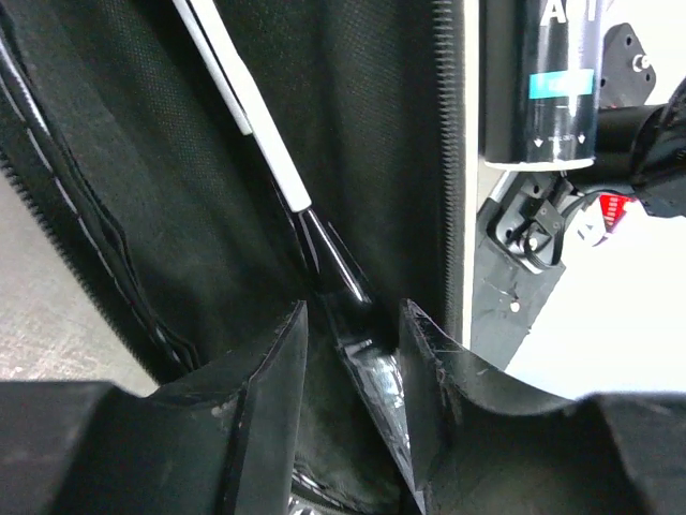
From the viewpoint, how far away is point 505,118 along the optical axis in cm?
25.9

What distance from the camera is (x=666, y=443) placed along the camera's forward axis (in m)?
0.031

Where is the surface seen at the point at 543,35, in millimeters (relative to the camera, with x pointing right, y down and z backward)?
(109, -123, -230)

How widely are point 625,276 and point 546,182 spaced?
17.1 centimetres

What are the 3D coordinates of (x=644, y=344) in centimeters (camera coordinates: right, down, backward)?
(32.8, 9.6, -45.8)

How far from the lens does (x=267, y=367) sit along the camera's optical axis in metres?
0.088

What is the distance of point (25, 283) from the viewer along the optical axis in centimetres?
19.5

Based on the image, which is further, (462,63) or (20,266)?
(20,266)

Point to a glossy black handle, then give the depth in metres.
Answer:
(370, 365), 0.153 metres

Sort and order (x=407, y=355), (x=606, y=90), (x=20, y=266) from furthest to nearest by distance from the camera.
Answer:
(x=606, y=90), (x=20, y=266), (x=407, y=355)

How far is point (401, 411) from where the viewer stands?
0.155 m

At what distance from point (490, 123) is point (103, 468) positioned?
0.282 m

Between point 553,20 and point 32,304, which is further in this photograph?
point 553,20

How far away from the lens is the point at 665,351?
0.480 m

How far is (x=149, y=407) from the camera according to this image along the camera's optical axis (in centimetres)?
4.2

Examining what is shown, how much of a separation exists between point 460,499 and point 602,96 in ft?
1.171

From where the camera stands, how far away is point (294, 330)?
11.7cm
